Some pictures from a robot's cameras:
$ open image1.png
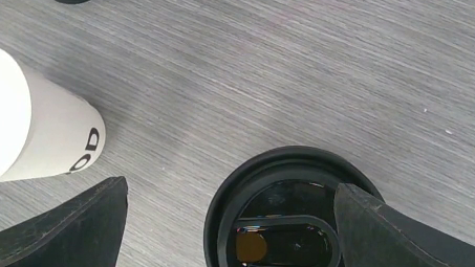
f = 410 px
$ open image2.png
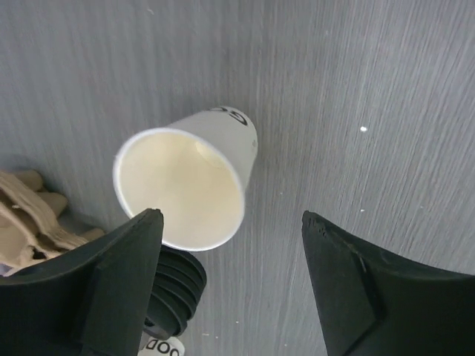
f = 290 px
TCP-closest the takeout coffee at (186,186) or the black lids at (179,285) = takeout coffee
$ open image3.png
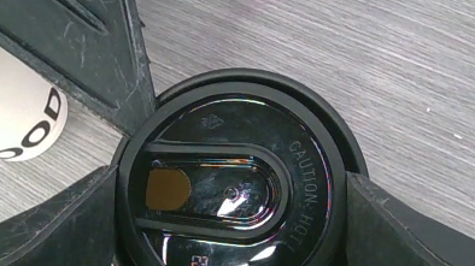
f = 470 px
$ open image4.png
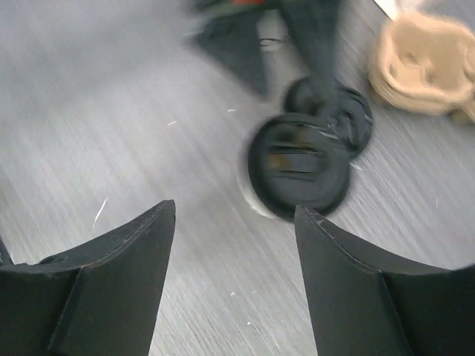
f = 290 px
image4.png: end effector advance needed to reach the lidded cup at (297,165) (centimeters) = 6.3
